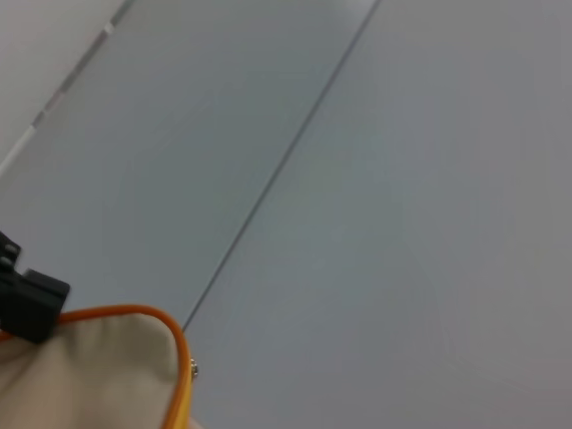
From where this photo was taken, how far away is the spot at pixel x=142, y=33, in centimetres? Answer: 82.1 centimetres
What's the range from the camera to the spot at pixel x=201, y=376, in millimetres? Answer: 556 millimetres
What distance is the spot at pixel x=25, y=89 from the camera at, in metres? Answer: 0.803 metres
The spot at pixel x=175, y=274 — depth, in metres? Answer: 0.618 metres
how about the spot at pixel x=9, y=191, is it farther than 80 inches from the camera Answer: no
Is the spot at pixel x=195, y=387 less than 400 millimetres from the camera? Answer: no
